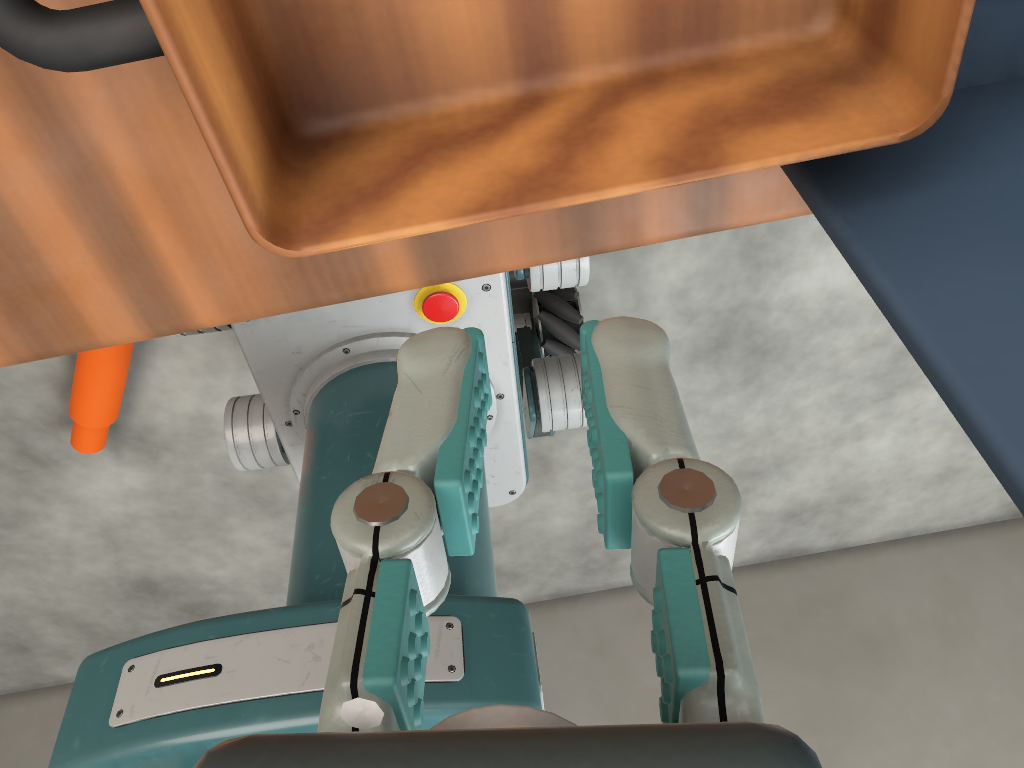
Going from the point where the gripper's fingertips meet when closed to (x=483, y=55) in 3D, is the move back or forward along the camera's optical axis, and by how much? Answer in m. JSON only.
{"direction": "forward", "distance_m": 0.093}

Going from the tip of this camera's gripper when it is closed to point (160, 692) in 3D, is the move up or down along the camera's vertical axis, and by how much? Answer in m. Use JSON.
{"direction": "down", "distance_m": 0.176}

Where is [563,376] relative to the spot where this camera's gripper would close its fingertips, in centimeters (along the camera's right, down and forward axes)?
(5.6, -1.2, 79.4)

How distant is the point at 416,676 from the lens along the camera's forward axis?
8.9cm

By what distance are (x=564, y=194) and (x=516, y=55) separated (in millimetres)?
57

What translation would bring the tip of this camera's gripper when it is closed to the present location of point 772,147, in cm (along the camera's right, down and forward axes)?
(5.7, -5.8, 6.2)

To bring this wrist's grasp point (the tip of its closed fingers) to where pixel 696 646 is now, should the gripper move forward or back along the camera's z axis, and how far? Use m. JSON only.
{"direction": "back", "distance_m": 0.041}

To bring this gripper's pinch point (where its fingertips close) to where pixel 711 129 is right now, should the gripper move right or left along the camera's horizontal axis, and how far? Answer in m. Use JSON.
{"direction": "right", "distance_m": 0.045}

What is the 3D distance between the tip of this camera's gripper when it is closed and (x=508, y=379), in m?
0.671

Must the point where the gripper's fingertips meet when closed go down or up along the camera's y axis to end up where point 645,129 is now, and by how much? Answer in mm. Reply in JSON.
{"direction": "up", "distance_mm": 67}

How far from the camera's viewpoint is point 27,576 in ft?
5.545

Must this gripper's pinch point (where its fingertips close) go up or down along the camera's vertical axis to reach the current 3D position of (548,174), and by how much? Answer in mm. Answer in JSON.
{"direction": "up", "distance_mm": 54}

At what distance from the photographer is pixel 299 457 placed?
2.755 feet

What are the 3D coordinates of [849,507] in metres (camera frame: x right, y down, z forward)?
(0.781, 0.286, 1.828)

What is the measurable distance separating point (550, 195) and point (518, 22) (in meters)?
0.058

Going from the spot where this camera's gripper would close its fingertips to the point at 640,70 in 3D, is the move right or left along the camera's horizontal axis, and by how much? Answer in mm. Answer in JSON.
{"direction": "right", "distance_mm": 32}

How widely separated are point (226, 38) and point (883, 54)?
15.7 cm

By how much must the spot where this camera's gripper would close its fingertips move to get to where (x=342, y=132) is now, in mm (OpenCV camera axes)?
(-51, -74, 101)

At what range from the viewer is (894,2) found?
185 mm

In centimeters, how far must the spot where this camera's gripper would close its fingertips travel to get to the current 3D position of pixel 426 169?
10.2
